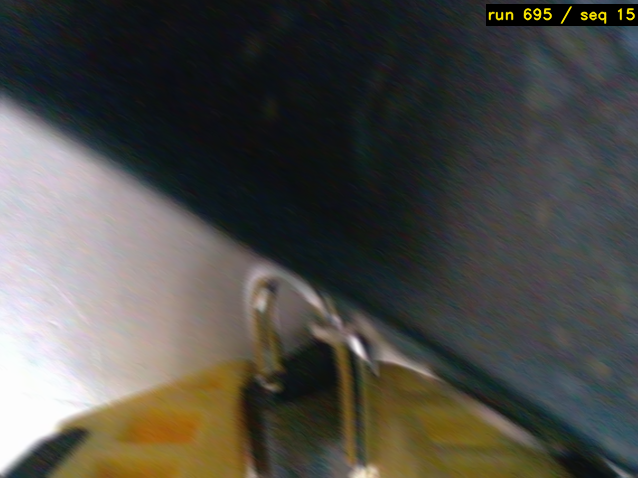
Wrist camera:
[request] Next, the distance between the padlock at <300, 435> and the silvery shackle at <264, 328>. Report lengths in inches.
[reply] Approx. 0.8 in.
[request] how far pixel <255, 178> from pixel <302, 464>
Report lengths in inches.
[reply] Approx. 2.2 in.
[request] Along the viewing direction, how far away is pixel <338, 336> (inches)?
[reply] Approx. 3.2 in.
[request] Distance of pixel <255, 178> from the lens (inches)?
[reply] Approx. 3.6 in.
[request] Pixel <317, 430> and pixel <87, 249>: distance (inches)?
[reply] Approx. 2.2 in.
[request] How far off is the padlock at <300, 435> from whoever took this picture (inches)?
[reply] Approx. 3.2 in.
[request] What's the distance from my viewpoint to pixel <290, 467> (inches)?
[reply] Approx. 3.2 in.
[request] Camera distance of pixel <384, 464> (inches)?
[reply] Approx. 3.0 in.
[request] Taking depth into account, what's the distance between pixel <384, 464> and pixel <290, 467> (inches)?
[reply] Approx. 0.7 in.
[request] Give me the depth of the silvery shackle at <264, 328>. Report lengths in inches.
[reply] Approx. 3.5 in.
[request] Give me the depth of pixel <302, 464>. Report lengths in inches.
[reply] Approx. 3.2 in.
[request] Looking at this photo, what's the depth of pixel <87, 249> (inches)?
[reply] Approx. 3.4 in.
